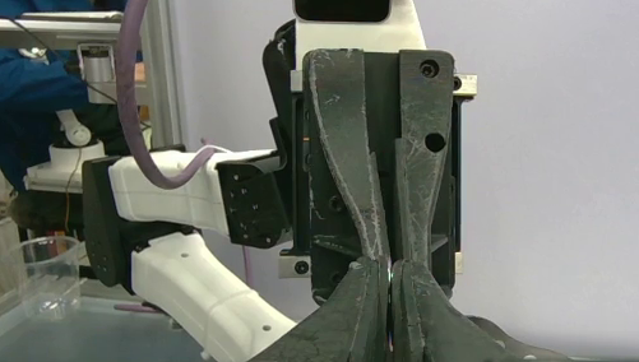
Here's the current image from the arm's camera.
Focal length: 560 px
From the camera, how far is the surface at (532, 106) (inches)?
The camera is 23 inches from the surface at (532, 106).

How much distance separates the camera from the surface at (387, 269) (inches)?
The camera is 6 inches from the surface at (387, 269).

Compute the depth of the surface at (374, 4) in camera coordinates. I need it in inches.
The camera is 9 inches from the surface at (374, 4).

quick q: the surface at (244, 60) farther from cam than the surface at (124, 202)?
Yes

